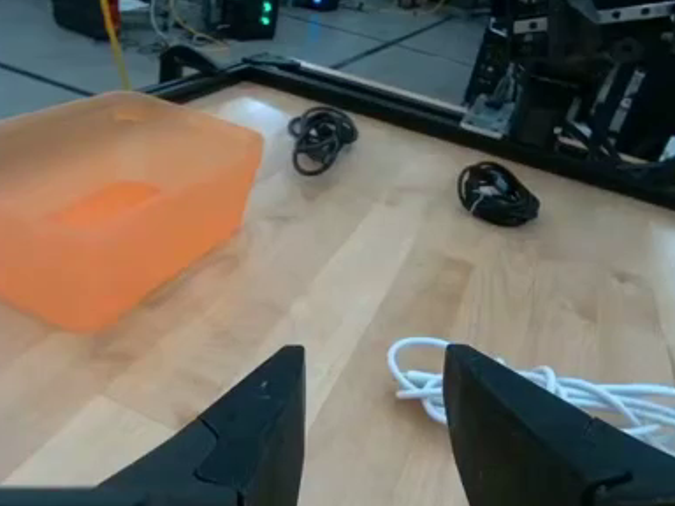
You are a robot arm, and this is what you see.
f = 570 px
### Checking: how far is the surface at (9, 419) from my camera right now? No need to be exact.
roughly 9 in

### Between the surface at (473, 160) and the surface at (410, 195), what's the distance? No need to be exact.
roughly 6 in

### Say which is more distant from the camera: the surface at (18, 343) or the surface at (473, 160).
the surface at (473, 160)

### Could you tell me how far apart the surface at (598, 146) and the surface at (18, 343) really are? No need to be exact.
roughly 24 in

